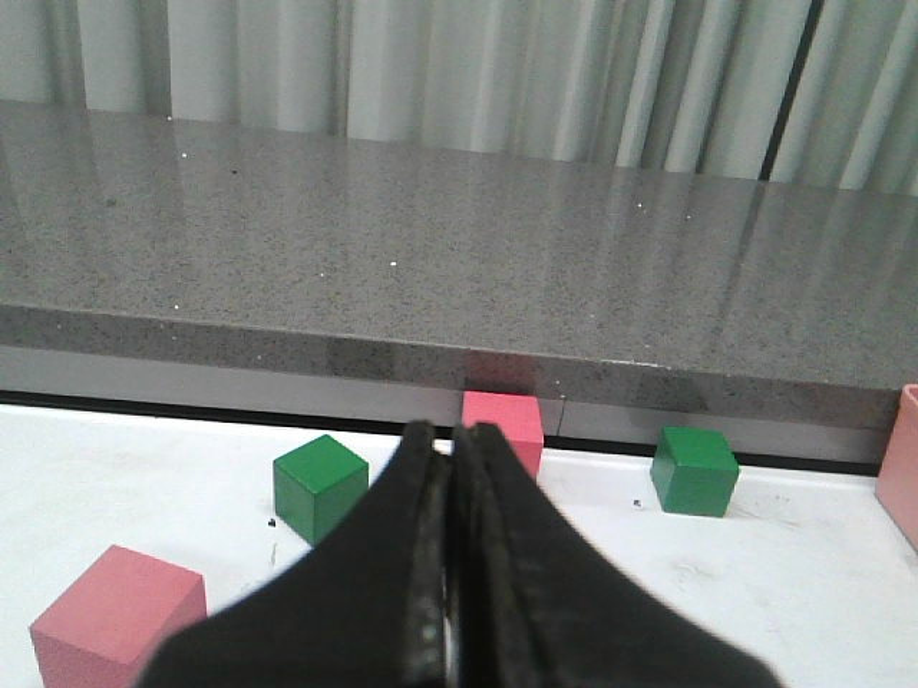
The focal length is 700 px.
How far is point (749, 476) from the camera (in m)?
0.601
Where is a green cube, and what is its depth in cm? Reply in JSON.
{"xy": [696, 467], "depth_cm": 53.1}
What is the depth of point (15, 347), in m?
0.575
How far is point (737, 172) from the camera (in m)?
1.145
